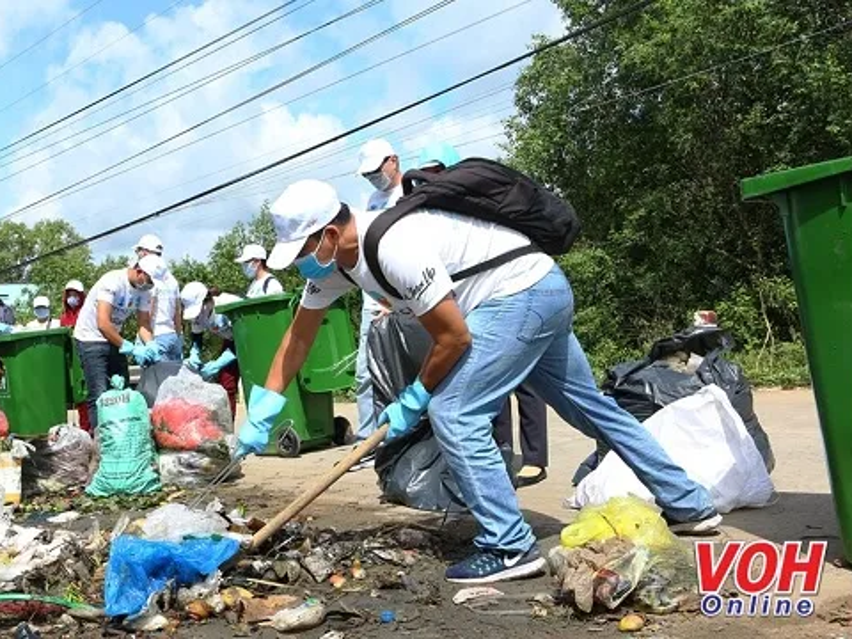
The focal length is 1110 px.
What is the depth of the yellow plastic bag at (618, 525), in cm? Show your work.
Opposite edges: (559, 536), (676, 537)
Real size ≈ 39.5 cm
Size in the image = √((676 − 559)² + (537 − 536)²) = 117 px
Distance = focal length × real size / size in the image = 1110 × 39.5 / 117 = 374.7 cm
